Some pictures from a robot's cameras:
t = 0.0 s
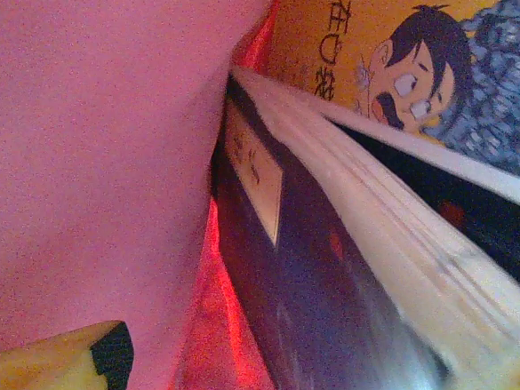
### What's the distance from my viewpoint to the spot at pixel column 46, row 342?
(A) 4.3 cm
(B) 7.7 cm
B

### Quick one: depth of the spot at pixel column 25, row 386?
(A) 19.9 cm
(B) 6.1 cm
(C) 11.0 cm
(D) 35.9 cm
B

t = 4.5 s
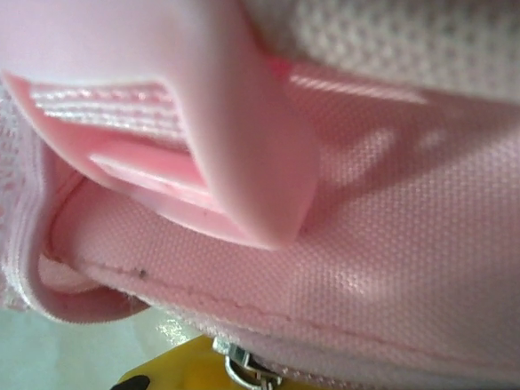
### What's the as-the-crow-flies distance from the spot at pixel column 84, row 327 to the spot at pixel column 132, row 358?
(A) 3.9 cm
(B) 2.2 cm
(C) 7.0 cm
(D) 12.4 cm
B

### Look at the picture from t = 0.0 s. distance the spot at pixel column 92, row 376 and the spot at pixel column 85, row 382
0.3 cm

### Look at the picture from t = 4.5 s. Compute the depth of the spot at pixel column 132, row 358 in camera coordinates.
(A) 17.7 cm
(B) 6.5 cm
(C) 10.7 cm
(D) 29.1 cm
C

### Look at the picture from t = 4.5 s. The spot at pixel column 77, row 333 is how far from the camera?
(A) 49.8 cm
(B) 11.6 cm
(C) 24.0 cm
B

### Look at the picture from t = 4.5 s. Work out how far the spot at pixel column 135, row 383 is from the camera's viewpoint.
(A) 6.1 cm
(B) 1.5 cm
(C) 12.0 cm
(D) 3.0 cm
A

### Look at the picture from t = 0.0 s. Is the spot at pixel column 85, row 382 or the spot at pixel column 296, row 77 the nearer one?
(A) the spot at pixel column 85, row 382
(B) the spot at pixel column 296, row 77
A

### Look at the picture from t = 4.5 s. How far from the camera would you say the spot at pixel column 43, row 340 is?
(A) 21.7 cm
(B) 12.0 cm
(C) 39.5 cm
B

